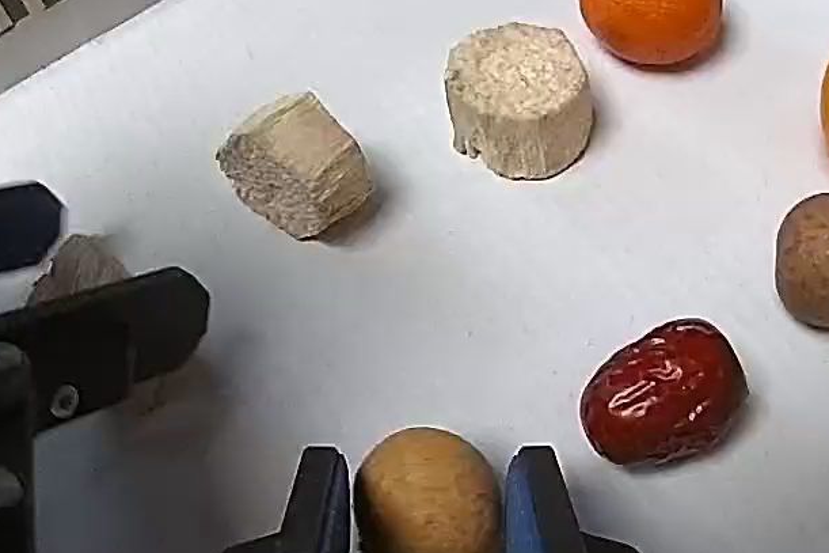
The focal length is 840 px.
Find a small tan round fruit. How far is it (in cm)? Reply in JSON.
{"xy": [423, 491], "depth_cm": 11.6}
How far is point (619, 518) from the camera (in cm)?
13.2
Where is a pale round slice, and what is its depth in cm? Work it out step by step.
Pixel: (514, 80)
Edges: (504, 25), (534, 178)
Size in the image = √((534 - 504)² + (178 - 25)²) = 156 px
True size ≈ 3.3 cm
Depth = focal length · true size / size in the image = 840 · 3.3 / 156 = 17.8 cm
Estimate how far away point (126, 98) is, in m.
0.206
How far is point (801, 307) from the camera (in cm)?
13.9
